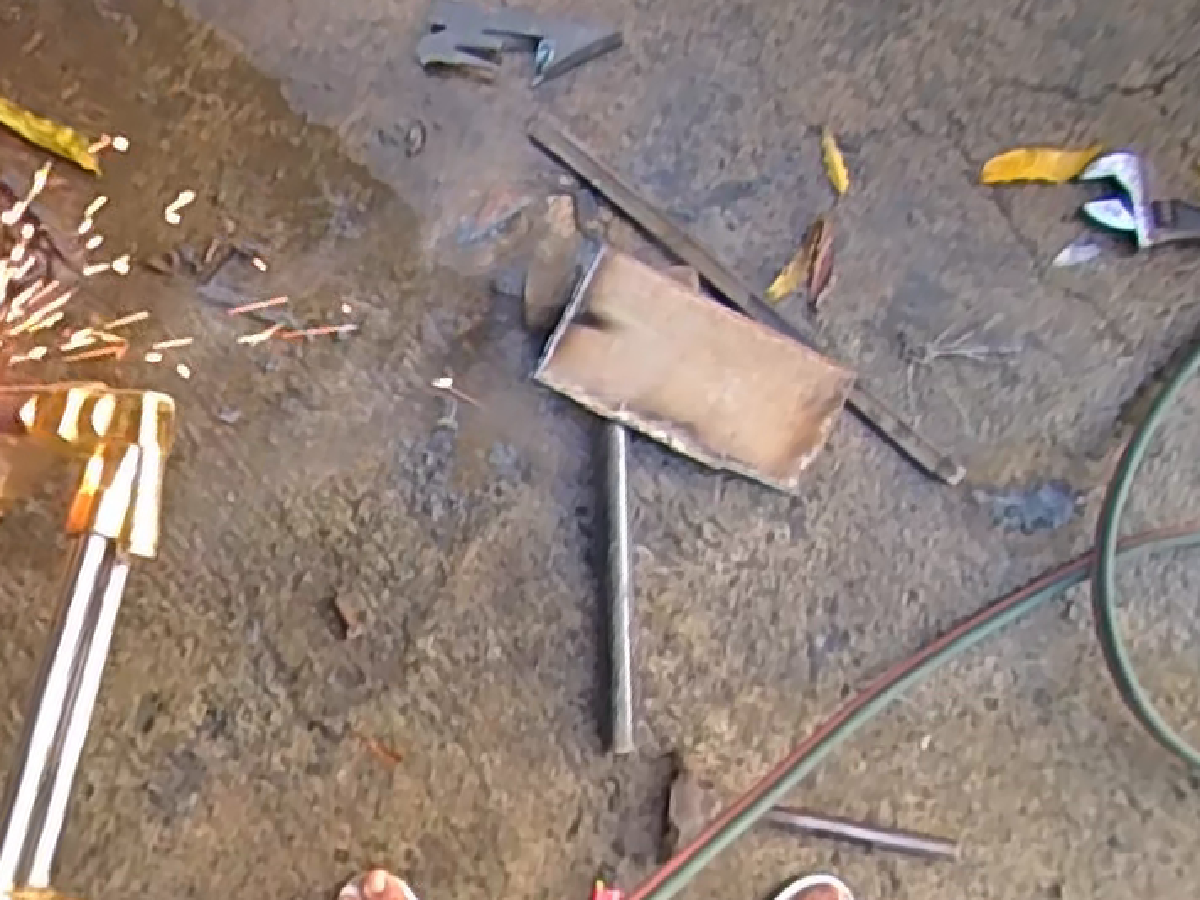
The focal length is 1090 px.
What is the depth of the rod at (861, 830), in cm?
102.1
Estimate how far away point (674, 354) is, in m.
0.989
